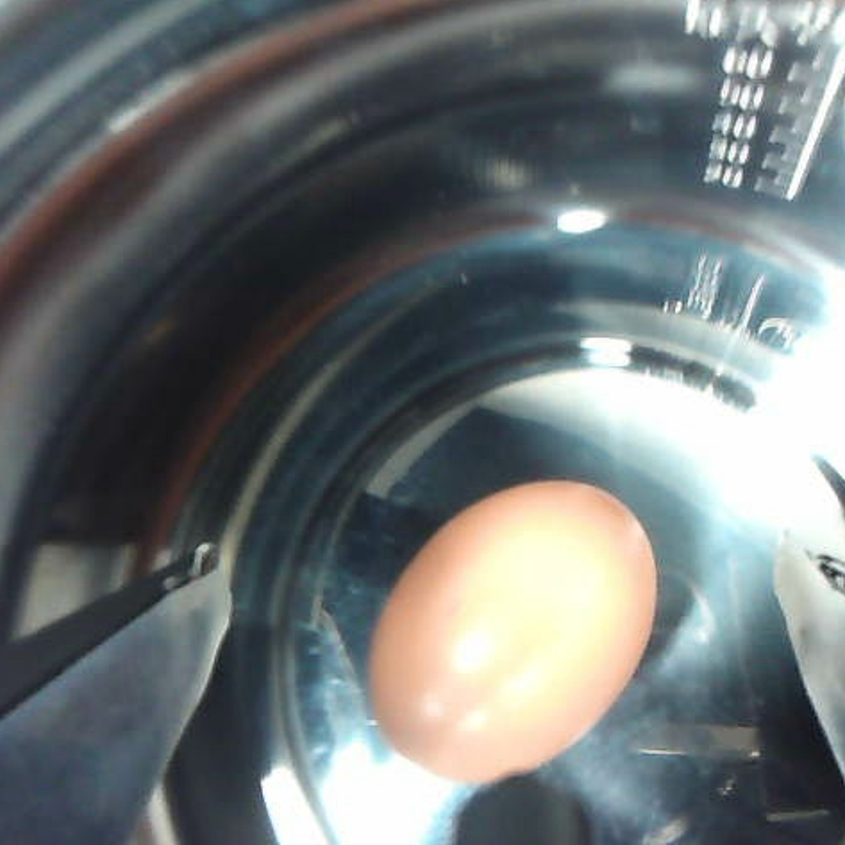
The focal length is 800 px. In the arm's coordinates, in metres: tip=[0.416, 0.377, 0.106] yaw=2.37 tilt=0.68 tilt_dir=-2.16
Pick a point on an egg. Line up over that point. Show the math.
Egg: at (513, 631)
Spot straight below the gripper: (508, 569)
Offset right in the image ~ 0.001 m
Offset up in the image ~ -0.010 m
Image right, in the arm's axes = (cos(yaw), sin(yaw)) = (cos(2.37), sin(2.37)) = (-0.717, 0.697)
Image up, in the arm's axes = (-sin(yaw), cos(yaw)) = (-0.697, -0.717)
Move = offset right * image right + offset up * image up = 0.001 * (-0.717, 0.697) + (-0.010) * (-0.697, -0.717) = (0.006, 0.008) m
Target = tip + move = (0.416, 0.377) + (0.006, 0.008) = (0.422, 0.385) m
Distance to move = sqrt(0.006**2 + 0.008**2) = 0.010 m
Lined up to begin with (within 0.02 m)? 0.010 < 0.02, so yes
